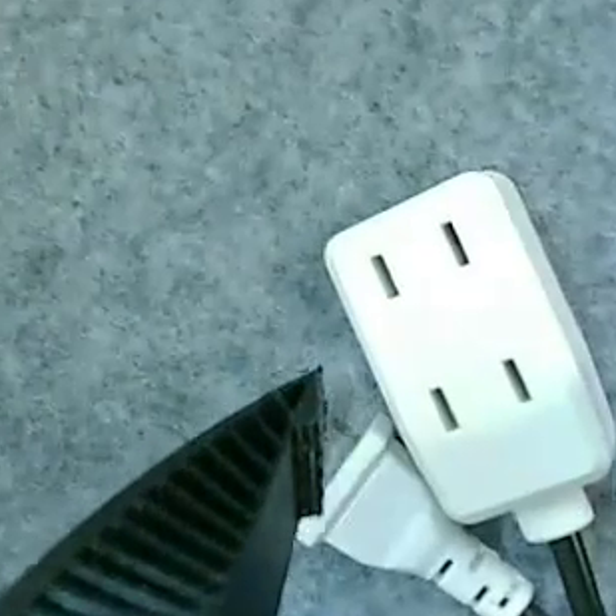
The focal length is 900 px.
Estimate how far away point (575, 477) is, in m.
0.14
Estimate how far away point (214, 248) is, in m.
0.17
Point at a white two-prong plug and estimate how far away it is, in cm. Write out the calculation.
Location: (381, 517)
Opposite edges: (337, 474), (523, 609)
Span in the image = √((523 - 337)² + (609 - 474)²) = 230 px
Real span ≈ 3.8 cm
Distance = focal length · real span / span in the image = 900 · 3.8 / 230 = 14.9 cm
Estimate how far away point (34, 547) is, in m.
0.18
